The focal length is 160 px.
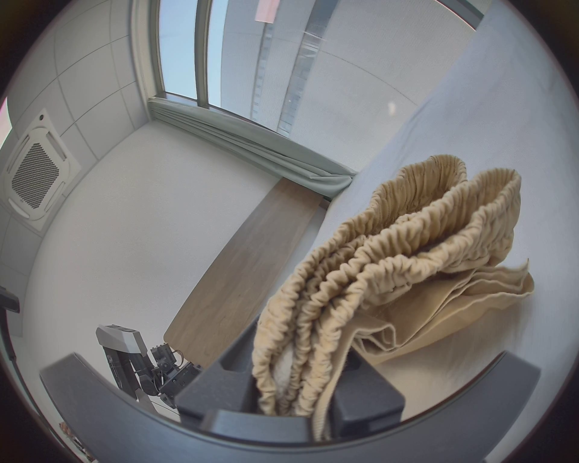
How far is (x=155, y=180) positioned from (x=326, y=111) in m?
1.458

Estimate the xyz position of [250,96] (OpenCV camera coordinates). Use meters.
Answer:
(-0.299, -1.070, 0.976)

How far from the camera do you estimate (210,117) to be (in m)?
1.062

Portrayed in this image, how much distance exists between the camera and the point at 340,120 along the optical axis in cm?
85.6

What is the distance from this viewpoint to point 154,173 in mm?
1086

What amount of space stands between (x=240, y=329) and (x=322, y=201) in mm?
1095

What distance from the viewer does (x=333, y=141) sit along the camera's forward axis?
98.0cm

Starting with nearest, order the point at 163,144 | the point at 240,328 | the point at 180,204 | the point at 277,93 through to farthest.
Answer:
the point at 240,328
the point at 277,93
the point at 180,204
the point at 163,144

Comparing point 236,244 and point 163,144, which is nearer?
point 236,244

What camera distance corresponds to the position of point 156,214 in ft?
3.177

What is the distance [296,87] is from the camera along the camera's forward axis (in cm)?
80.6

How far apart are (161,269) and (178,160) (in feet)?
3.226

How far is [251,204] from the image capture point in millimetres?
1171

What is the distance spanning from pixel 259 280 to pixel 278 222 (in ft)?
1.381

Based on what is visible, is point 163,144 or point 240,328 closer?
point 240,328

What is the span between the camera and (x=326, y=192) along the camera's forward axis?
3.723 ft

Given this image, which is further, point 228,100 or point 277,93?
point 228,100

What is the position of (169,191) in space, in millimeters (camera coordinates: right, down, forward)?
(-960, -327, 1058)

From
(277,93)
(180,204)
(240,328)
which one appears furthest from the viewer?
(180,204)

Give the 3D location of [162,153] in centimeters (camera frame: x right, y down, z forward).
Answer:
(-123.1, -77.1, 117.5)

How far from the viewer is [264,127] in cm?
112.9

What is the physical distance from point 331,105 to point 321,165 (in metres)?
0.417

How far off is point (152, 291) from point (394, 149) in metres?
1.535
